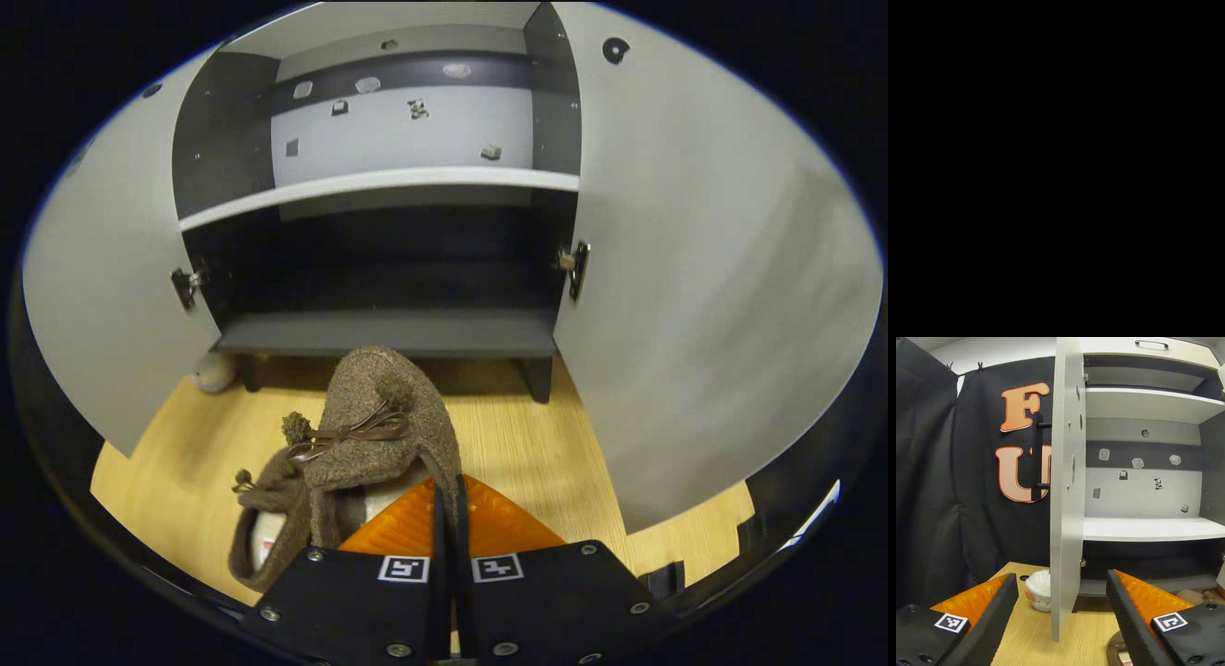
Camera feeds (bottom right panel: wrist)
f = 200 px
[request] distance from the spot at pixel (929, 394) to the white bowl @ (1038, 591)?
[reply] 136.0cm.
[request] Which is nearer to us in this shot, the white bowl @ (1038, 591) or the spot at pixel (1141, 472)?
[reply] The white bowl @ (1038, 591).
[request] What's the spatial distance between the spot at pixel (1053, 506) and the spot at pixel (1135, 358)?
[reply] 63.7cm.
